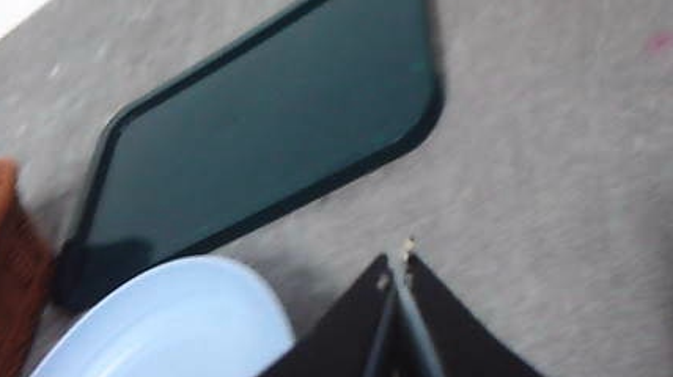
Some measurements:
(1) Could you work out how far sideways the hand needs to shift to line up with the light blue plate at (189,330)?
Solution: 9.3 centimetres left.
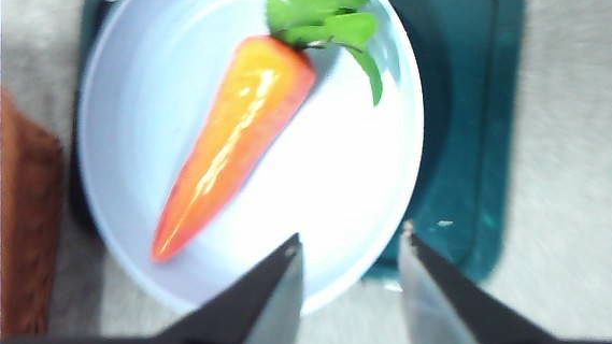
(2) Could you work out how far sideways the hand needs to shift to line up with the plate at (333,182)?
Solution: 1.0 centimetres left.
